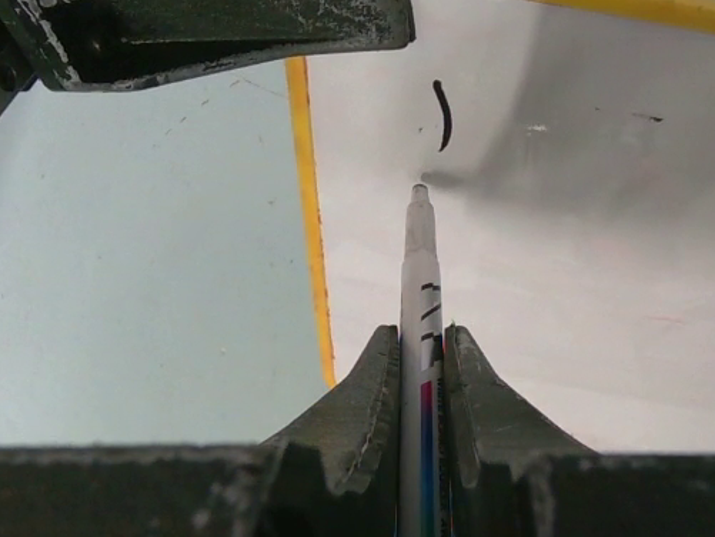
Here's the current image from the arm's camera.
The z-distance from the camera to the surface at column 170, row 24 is 5.9 inches.
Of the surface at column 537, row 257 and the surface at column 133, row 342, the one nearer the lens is the surface at column 537, row 257.
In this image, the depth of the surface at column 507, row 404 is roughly 3.6 inches.
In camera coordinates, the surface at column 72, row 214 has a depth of 14.3 inches.
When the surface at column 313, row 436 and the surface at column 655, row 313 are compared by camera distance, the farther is the surface at column 655, row 313.
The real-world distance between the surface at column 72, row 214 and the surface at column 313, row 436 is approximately 12.7 inches.
